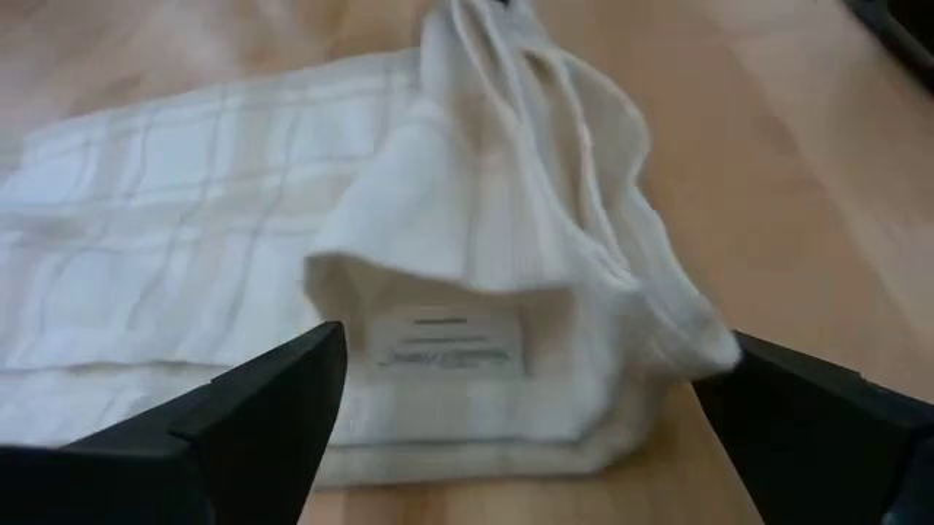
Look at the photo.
1. How far is the fingertip position from the small tag seen at (444, 343)? Report lengths in inches.
The small tag seen at (444, 343) is located 1.0 in from the end effector's fingertips.
